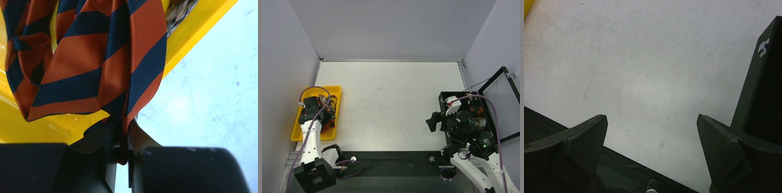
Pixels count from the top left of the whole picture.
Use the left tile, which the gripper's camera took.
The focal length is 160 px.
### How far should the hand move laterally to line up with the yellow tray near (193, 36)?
Right: 7.7 centimetres

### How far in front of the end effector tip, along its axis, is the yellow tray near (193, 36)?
8.5 centimetres

